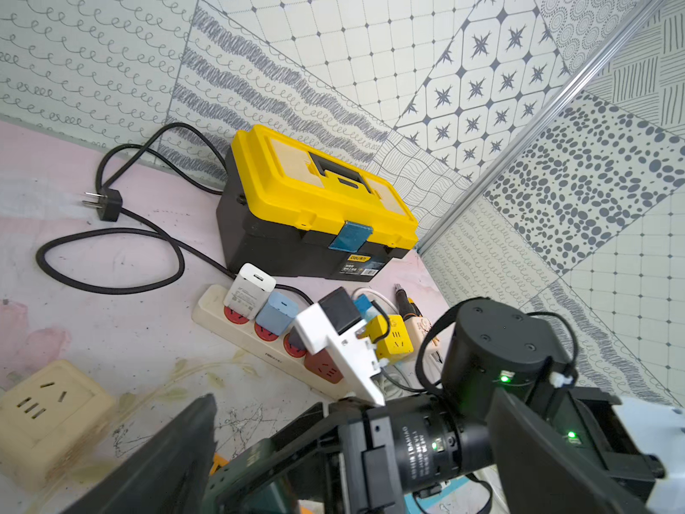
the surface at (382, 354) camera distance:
42 cm
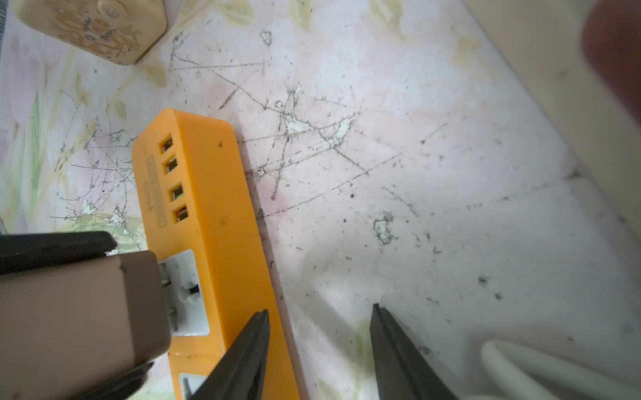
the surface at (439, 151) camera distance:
9 cm
